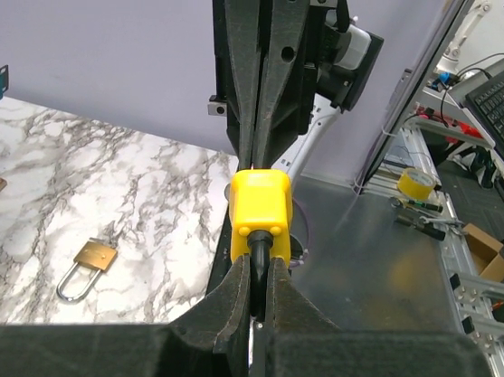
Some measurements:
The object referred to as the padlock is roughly 0.112 meters long.
